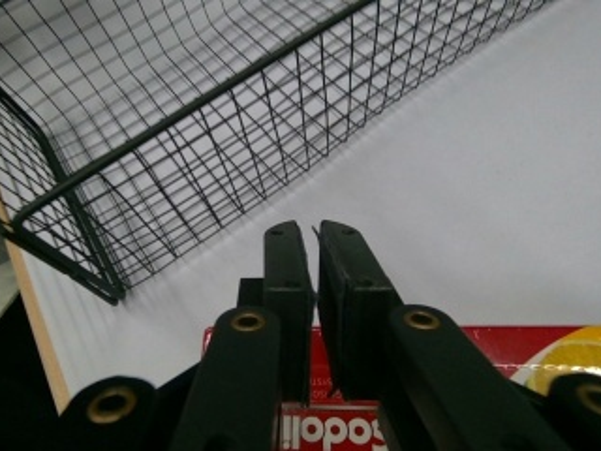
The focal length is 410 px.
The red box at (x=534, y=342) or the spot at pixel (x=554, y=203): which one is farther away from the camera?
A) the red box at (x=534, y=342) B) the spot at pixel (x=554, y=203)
B)
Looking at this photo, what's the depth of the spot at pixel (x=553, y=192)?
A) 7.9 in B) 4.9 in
A)
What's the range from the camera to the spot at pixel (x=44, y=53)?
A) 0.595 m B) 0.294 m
B)
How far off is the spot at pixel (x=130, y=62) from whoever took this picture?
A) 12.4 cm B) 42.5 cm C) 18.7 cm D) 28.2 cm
D)
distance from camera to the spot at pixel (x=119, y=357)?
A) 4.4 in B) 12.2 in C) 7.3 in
C)
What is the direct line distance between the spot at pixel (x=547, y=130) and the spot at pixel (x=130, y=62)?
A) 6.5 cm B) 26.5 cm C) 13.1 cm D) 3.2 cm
B)
